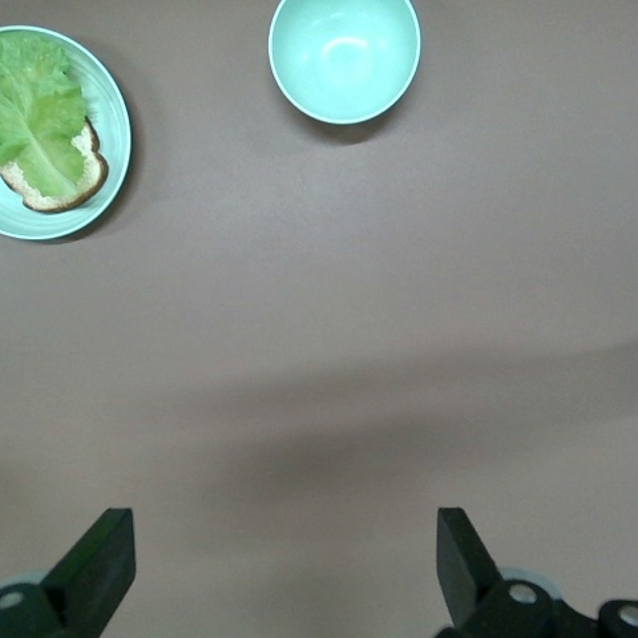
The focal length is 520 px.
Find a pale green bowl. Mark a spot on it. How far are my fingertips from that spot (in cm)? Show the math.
Where the fingertips would meet: at (286, 519), depth ≈ 16.4 cm
Pale green bowl: at (343, 56), depth ≈ 49.2 cm
Ahead = object depth - fingertip depth = 49.2 - 16.4 = 32.8 cm
Right of the fingertips ≈ 3.4 cm
Down from the fingertips ≈ -32.0 cm
Total distance = √(ahead² + right² + down²) = √(32.8² + 3.4² + (-32.0)²) = 45.9 cm
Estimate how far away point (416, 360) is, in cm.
53.8
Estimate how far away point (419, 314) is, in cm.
53.2
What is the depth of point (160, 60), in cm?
50.0
